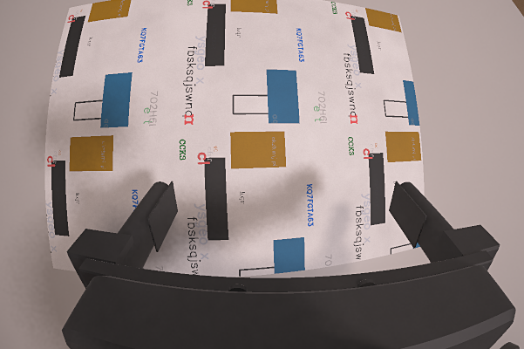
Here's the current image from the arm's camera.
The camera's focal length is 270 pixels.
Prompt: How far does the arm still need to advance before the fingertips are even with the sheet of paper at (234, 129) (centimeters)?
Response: 6.0

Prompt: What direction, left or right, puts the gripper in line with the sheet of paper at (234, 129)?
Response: left

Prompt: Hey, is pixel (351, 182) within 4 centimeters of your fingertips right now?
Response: no

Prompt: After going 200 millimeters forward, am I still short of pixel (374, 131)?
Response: no

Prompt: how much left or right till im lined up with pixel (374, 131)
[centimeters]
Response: 7.2 right

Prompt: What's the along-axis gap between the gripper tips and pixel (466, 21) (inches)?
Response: 6.5

